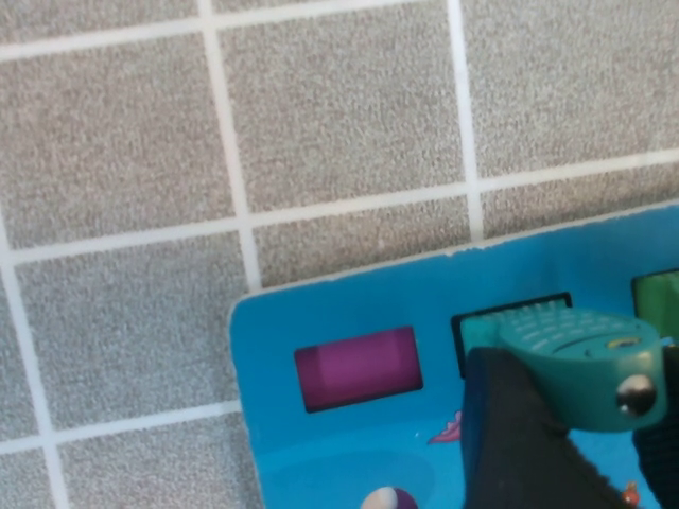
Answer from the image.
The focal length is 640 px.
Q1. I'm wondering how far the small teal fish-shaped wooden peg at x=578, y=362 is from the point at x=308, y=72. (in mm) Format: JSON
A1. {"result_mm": 76}

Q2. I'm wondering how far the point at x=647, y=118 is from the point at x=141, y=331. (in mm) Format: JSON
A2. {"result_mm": 115}

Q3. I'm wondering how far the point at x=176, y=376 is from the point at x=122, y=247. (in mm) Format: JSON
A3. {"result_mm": 30}

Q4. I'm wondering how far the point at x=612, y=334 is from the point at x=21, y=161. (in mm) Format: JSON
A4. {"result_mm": 117}

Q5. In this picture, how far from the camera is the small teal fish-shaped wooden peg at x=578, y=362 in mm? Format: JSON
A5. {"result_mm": 100}

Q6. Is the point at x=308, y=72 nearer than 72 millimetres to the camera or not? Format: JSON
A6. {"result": false}

